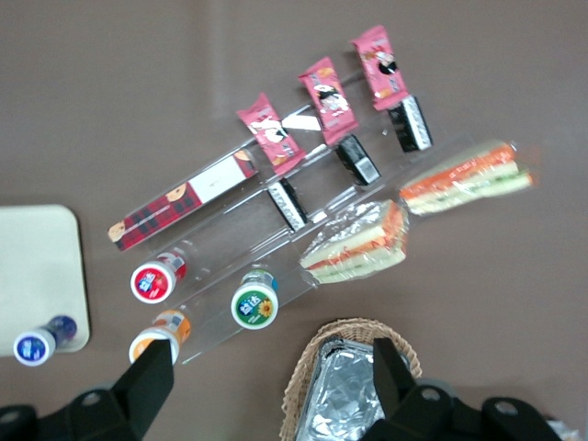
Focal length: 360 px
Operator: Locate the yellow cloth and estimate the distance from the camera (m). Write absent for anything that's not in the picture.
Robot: absent
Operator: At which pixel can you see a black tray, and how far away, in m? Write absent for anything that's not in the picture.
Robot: absent
Operator: What's the depth to pixel [409, 174] (m)? Digits only.
Robot: 0.637
Operator: Find a sandwich. Give the pixel, then the depth in m. Write absent for anything that's not in the picture.
Robot: [469, 175], 0.421m
